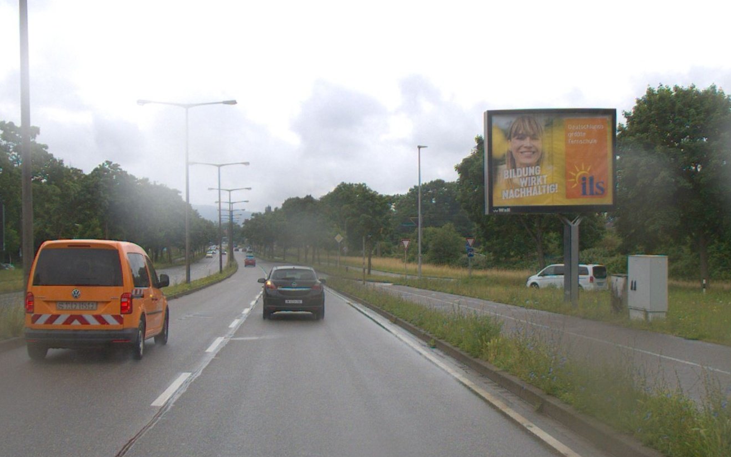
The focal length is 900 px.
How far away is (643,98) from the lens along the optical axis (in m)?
57.1

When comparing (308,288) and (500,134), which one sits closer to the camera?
(308,288)

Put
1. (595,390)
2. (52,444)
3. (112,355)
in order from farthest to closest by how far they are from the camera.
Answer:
1. (112,355)
2. (595,390)
3. (52,444)

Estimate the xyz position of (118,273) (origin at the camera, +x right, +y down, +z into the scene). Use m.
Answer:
(-3.51, 0.61, 12.65)

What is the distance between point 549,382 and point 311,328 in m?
10.8

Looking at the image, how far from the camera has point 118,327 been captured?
12491 mm

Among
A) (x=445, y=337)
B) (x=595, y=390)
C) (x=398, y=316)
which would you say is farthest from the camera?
(x=398, y=316)

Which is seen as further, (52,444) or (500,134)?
(500,134)

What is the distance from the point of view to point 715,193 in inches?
2048

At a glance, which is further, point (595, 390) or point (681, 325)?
point (681, 325)

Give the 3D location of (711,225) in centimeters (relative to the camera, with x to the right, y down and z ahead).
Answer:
(2295, -12, 6082)

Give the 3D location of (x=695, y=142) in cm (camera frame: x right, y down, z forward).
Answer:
(1892, -466, 5271)

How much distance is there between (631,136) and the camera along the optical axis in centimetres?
5385

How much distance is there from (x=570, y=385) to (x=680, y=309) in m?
10.2

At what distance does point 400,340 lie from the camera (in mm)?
17527

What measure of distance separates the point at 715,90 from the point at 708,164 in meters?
4.27

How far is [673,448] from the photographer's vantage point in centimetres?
675

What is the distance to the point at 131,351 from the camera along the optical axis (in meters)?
13.0

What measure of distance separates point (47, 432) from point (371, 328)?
1307 centimetres

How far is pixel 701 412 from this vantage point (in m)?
6.86

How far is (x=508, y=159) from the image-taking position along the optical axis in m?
26.0

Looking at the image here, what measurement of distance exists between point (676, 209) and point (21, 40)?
4243 centimetres

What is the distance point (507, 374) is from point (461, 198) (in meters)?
56.1
